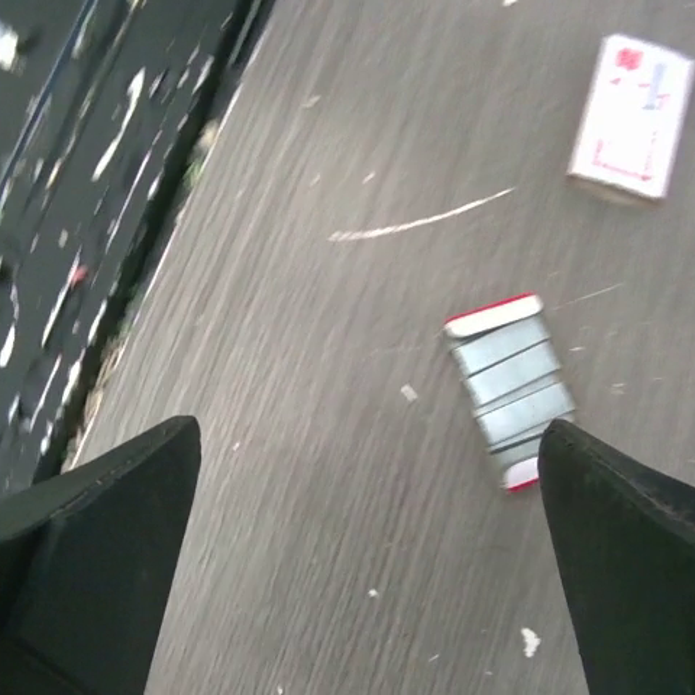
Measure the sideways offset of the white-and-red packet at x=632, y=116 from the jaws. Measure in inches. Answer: right 4.4 in
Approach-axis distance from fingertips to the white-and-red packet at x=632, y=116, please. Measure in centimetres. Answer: 16.4 cm
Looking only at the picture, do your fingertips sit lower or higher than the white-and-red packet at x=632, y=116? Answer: lower
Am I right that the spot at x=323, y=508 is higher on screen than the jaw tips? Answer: no
